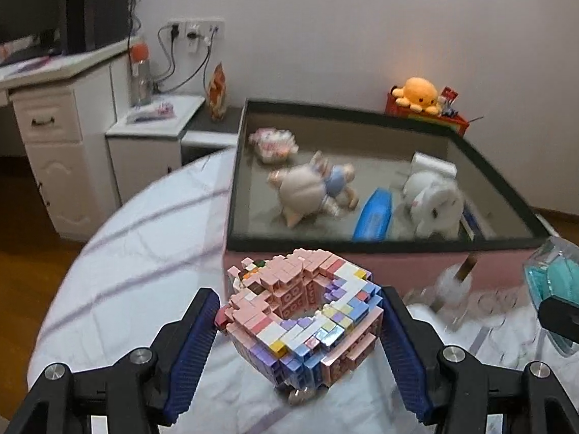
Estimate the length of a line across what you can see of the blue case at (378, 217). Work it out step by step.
Actual span ≈ 2.8 cm
Opposite edges: (360, 212), (390, 221)
Span in pixels = √((390 - 360)² + (221 - 212)²) = 31 px
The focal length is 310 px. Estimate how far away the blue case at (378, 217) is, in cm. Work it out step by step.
Distance from the camera = focal length × actual span / span in pixels = 310 × 2.8 / 31 = 28.0 cm
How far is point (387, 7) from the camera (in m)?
1.036
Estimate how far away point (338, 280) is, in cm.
11.0
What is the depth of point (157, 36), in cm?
108.4
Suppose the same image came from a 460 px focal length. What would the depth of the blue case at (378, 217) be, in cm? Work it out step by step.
Distance from the camera = focal length × actual span / span in pixels = 460 × 2.8 / 31 = 41.5 cm
